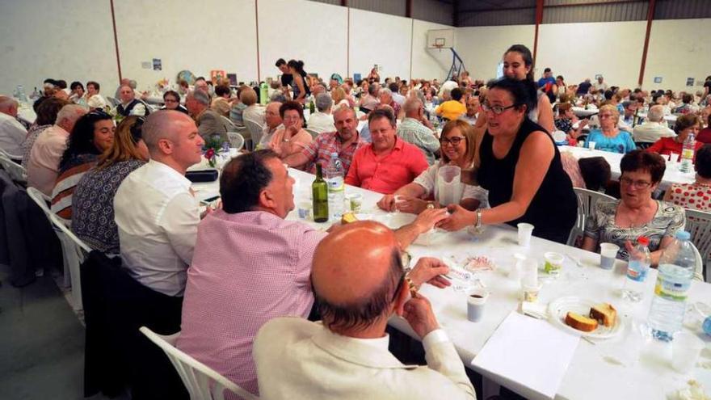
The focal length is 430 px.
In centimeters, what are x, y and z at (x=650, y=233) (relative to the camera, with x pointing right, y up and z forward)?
(155, -18, 226)

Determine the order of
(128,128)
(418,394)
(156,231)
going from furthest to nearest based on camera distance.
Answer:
(128,128)
(156,231)
(418,394)

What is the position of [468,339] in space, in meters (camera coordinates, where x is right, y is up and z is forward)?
(0.35, -0.43, 1.33)

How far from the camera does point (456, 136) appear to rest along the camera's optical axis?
8.70 feet

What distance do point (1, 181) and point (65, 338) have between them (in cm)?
125

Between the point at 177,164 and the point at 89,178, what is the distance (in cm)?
50

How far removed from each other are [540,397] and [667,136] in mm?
5664

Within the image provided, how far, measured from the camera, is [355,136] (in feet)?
12.2

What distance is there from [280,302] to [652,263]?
178 centimetres

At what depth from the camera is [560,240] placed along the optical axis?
223cm

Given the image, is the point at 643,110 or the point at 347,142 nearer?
the point at 347,142

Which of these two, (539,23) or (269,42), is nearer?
(269,42)

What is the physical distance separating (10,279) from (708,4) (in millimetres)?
18904

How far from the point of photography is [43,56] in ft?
30.2

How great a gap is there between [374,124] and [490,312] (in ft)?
6.33

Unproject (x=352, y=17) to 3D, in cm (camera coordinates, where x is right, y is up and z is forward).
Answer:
(-10, 650, 1531)

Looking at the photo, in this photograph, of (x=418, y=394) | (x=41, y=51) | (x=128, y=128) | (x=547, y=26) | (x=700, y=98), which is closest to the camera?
(x=418, y=394)

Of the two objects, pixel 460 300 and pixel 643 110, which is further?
pixel 643 110

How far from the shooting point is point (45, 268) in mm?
3527

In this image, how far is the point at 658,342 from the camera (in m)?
1.31

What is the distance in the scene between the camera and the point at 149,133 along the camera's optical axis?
212 cm

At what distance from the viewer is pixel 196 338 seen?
1328 mm

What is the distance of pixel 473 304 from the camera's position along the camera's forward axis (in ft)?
4.61
